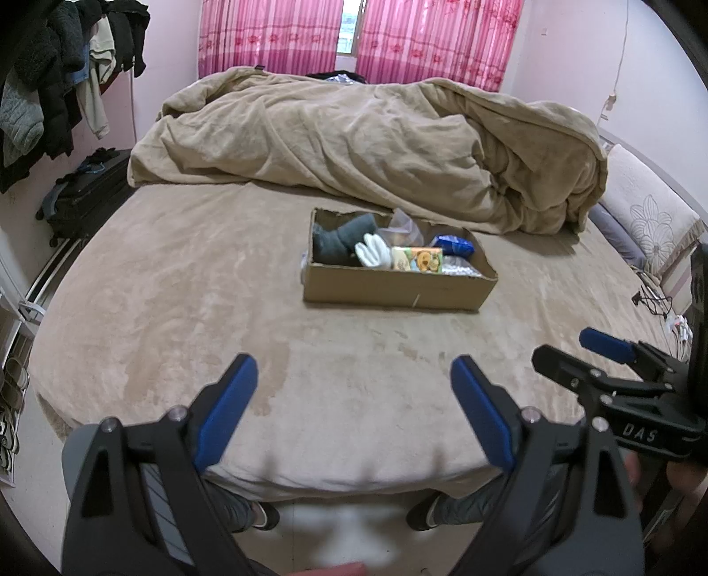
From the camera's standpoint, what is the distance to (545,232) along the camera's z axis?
635 millimetres

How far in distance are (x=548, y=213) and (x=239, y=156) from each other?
2.546 feet

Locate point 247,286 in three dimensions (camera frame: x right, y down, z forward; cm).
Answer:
(-13.7, -0.1, 33.9)

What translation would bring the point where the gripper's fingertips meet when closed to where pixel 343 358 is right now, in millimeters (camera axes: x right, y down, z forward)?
(-9, 45, 166)

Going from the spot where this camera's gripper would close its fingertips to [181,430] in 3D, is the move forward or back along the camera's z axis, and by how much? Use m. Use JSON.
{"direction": "back", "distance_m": 0.066}

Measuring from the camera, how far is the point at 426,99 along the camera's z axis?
56.8 cm

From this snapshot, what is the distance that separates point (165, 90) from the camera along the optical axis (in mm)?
1398

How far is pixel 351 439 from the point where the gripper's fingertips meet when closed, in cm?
16.3

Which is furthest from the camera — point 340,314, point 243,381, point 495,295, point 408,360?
point 495,295

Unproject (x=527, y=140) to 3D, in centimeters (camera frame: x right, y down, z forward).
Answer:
(35.5, -29.6, 40.5)

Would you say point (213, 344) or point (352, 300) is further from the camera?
point (352, 300)

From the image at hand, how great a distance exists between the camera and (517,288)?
437mm

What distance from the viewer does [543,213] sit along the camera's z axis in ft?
1.895

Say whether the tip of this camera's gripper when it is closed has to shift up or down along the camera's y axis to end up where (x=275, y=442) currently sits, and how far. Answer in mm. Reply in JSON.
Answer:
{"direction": "down", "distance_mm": 117}

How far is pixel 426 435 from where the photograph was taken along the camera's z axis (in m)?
0.256

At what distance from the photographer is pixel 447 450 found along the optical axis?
0.817 feet

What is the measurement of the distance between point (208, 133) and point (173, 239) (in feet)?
0.868

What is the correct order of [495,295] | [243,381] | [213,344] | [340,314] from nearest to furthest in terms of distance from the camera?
[243,381] < [213,344] < [340,314] < [495,295]

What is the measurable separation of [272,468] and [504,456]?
0.757ft

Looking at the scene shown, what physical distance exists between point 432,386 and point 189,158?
0.648 metres

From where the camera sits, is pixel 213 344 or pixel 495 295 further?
pixel 495 295

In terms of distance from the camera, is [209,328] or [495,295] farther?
[495,295]

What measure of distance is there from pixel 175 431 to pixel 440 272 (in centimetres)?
31.5

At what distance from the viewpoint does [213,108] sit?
46.4 cm

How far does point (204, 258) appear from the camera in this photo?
14.17 inches

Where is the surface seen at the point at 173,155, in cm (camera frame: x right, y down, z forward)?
(-42.5, -31.3, 48.8)

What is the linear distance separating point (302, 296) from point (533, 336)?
1.186ft
